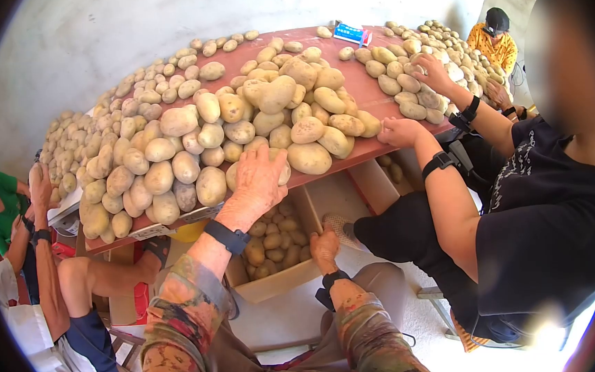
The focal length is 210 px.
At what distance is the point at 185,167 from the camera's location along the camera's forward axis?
330 mm

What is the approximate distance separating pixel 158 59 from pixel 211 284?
947 millimetres

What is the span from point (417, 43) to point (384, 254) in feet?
2.269

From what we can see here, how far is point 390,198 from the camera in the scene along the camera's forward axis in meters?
0.632

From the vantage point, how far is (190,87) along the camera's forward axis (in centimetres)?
53.7

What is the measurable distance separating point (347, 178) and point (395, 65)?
0.532 m

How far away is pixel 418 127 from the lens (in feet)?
1.243

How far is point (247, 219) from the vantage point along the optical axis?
311 mm

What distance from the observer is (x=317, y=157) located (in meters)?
0.405

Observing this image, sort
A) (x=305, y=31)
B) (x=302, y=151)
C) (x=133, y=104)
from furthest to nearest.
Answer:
(x=305, y=31)
(x=133, y=104)
(x=302, y=151)

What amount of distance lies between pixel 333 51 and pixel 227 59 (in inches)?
16.40

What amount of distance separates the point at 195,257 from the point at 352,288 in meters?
0.294

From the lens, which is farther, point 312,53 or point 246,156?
point 312,53

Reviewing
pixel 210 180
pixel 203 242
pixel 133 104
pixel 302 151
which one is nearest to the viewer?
pixel 203 242

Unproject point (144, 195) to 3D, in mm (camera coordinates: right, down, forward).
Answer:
(-289, 22, 326)

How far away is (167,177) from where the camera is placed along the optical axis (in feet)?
1.056

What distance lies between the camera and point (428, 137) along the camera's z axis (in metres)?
0.359

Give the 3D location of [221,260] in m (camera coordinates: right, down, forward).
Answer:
(-0.107, 0.105, 0.273)

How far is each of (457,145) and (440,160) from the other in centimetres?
6.2

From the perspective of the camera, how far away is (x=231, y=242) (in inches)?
11.39

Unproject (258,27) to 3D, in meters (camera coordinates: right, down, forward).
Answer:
(-0.175, -0.708, 0.745)

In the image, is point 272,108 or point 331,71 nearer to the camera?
point 272,108
